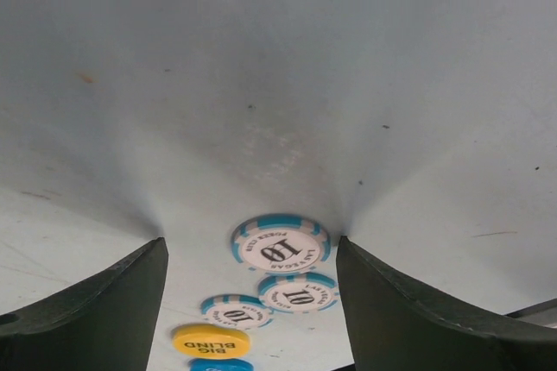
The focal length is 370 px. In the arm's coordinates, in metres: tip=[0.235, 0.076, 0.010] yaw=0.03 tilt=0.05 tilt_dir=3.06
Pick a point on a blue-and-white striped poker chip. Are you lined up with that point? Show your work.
Blue-and-white striped poker chip: pixel (280, 243)
Spot straight below the gripper: (250, 245)
Gap right in the image: about 0.012 m
Gap up in the image: about 0.001 m
Image right, in the arm's axes = (cos(yaw), sin(yaw)) = (cos(0.03), sin(0.03)) = (1.000, 0.030)
Image up, in the arm's axes = (-sin(yaw), cos(yaw)) = (-0.030, 1.000)
Move = gap right * image right + gap up * image up = 0.012 * (1.000, 0.030) + 0.001 * (-0.030, 1.000) = (0.012, 0.001) m
New position = tip + move = (0.235, 0.076) + (0.012, 0.001) = (0.247, 0.077) m
Length of the move = sqrt(0.012^2 + 0.001^2) = 0.012 m
Lined up (within 0.02 m)? 0.012 < 0.02, so yes
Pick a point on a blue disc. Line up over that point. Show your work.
Blue disc: pixel (212, 370)
Spot straight below the gripper: (250, 245)
Gap right in the image: about -0.030 m
Gap up in the image: about -0.173 m
Image right, in the arm's axes = (cos(yaw), sin(yaw)) = (cos(0.03), sin(0.03)) = (1.000, 0.030)
Image up, in the arm's axes = (-sin(yaw), cos(yaw)) = (-0.030, 1.000)
Move = gap right * image right + gap up * image up = -0.030 * (1.000, 0.030) + (-0.173) * (-0.030, 1.000) = (-0.025, -0.174) m
New position = tip + move = (0.235, 0.076) + (-0.025, -0.174) = (0.210, -0.098) m
Length of the move = sqrt((-0.025)^2 + (-0.174)^2) = 0.176 m
Lined up before moving (within 0.02 m)? 0.176 >= 0.02, so no
